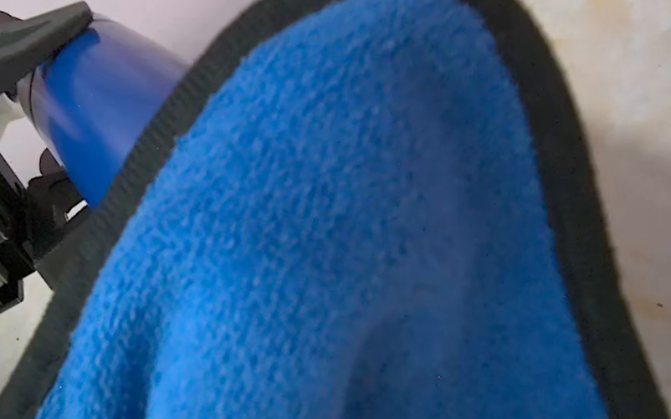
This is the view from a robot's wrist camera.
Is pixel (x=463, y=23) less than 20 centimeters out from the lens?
yes
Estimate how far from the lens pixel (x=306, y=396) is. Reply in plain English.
The depth is 6.7 centimeters.
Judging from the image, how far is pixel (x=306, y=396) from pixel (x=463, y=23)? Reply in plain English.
Around 4.9 centimeters, point to point.
